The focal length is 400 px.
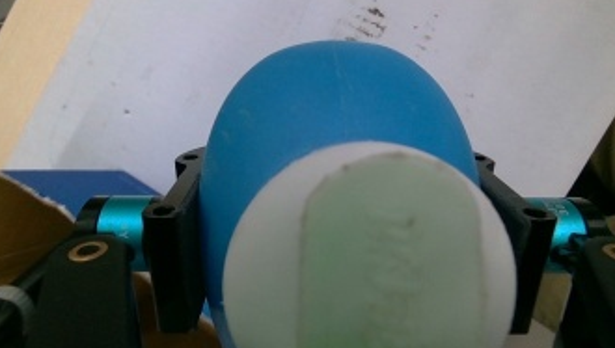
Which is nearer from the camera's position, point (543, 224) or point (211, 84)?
point (543, 224)

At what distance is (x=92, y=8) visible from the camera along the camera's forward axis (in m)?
0.397

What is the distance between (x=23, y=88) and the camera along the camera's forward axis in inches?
16.56

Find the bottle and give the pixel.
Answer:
(338, 131)

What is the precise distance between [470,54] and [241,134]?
1.149 ft

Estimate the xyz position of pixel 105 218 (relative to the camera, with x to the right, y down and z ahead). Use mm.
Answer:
(-44, 10, 86)

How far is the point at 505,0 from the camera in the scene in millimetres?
373

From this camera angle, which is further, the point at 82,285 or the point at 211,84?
the point at 211,84

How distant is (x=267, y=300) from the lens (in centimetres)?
6.1

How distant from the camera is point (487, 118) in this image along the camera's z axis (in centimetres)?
37.9

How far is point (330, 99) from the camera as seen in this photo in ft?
0.271

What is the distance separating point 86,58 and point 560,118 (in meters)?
0.462

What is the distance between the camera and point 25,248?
0.323 meters

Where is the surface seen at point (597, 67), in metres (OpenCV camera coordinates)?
(0.262, -0.096, 0.371)

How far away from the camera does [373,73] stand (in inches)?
3.50

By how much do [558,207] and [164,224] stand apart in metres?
0.087

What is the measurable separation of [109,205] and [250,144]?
3.6 cm

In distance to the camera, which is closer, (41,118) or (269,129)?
(269,129)
